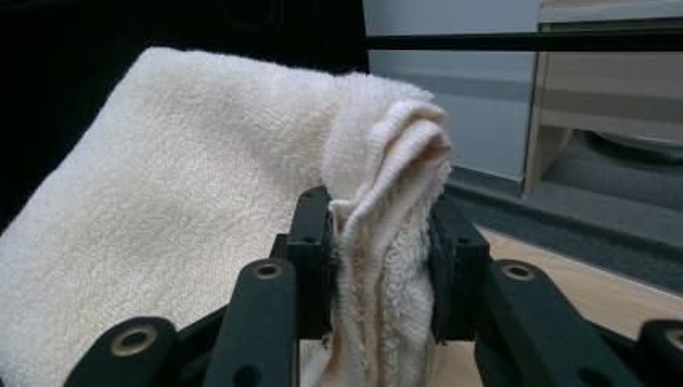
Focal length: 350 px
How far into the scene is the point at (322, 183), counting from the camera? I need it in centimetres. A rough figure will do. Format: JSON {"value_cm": 11}
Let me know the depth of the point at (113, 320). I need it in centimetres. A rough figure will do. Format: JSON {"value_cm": 12}
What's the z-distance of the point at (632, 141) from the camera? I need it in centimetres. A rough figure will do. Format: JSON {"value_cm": 148}
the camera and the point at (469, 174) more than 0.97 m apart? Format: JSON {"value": true}
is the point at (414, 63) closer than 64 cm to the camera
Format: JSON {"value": false}
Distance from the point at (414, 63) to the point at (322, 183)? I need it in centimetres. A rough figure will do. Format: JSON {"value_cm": 148}
